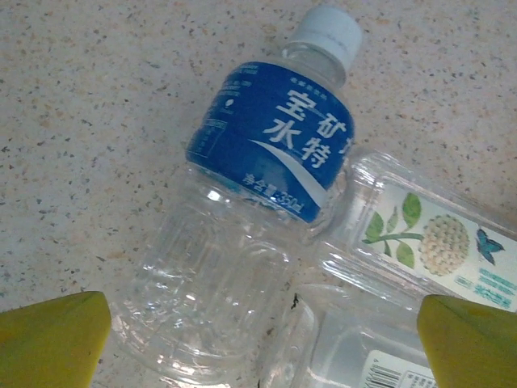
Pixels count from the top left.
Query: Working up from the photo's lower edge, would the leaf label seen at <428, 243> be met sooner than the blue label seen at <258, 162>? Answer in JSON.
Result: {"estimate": "yes"}
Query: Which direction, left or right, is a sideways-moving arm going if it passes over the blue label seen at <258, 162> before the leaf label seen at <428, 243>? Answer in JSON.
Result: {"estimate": "right"}
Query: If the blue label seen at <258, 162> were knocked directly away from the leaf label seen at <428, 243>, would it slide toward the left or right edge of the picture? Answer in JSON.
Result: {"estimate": "left"}
